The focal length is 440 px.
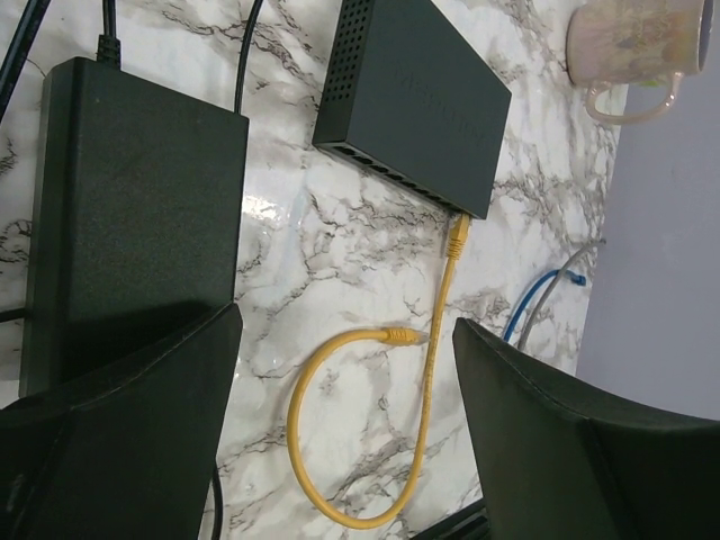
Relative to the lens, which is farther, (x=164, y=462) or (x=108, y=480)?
(x=164, y=462)

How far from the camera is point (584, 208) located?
1.935 feet

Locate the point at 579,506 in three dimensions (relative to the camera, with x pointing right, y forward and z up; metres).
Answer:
(0.033, 0.065, -0.035)

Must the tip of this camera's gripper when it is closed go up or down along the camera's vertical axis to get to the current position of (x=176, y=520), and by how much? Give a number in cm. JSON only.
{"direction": "down", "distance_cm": 3.7}

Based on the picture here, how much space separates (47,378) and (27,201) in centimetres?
6.1

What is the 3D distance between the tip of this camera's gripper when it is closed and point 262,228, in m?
0.089

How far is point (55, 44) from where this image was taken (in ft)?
0.475

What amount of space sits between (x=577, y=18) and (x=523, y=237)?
0.785 feet

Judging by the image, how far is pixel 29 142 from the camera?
0.144 m

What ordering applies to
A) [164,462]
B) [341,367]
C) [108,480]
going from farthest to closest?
[341,367] → [164,462] → [108,480]

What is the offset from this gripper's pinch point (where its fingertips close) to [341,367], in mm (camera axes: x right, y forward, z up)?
(-7, 123, -38)

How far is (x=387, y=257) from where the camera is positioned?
29.1 centimetres

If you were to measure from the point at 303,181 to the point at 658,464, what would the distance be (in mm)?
205

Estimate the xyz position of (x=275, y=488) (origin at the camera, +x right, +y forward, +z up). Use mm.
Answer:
(-49, 246, -120)

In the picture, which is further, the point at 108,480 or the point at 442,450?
the point at 442,450

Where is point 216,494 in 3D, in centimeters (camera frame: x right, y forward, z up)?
(-7.1, 21.1, -10.6)

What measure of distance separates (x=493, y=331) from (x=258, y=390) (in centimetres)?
27.0

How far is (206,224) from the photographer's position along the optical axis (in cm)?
15.4

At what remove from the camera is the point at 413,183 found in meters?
0.269

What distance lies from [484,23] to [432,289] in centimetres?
21.1

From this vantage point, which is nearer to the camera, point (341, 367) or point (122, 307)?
point (122, 307)

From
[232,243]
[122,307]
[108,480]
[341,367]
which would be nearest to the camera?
[108,480]

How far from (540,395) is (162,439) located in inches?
3.03

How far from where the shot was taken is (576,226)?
572 mm

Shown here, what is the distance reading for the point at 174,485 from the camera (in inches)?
3.89

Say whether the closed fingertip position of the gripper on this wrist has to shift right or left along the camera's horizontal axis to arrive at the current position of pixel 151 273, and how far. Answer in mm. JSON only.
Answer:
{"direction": "left", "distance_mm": 62}

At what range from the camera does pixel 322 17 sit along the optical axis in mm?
224
